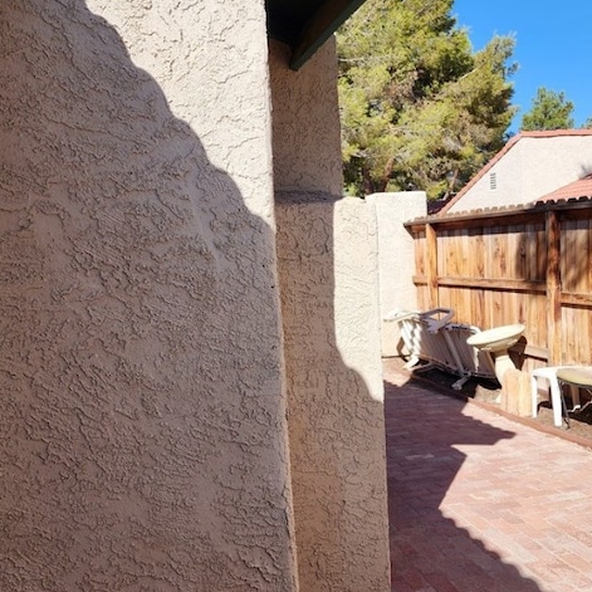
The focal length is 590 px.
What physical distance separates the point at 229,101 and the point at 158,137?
1.21 feet

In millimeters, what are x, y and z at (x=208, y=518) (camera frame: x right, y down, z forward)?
(-406, 1029, 2708)

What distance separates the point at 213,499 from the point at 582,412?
6497 millimetres

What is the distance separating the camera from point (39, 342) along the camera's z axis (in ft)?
8.29

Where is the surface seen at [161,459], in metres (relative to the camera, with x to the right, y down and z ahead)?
(-0.61, 0.74, 2.65)

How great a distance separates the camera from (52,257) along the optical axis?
2.53 m

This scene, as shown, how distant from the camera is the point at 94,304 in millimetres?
2579

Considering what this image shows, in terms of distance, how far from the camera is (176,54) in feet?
8.72

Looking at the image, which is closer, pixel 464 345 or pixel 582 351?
pixel 582 351

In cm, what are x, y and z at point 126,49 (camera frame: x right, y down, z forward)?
(-75, -109, 260)

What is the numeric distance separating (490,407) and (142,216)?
7261 mm

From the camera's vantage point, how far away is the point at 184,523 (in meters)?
2.68

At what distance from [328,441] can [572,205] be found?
5.59 metres

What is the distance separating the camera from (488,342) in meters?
8.75

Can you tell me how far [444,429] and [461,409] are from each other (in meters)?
1.13

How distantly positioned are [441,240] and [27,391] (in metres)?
10.4

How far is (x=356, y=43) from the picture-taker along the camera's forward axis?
18787 millimetres

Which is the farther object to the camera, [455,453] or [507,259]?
[507,259]

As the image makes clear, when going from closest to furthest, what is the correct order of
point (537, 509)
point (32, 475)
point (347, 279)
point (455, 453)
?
1. point (32, 475)
2. point (347, 279)
3. point (537, 509)
4. point (455, 453)

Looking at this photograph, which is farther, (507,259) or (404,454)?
(507,259)

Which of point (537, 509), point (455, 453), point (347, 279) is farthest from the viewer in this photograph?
point (455, 453)

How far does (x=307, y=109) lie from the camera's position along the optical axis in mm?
4041

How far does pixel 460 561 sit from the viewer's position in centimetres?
432
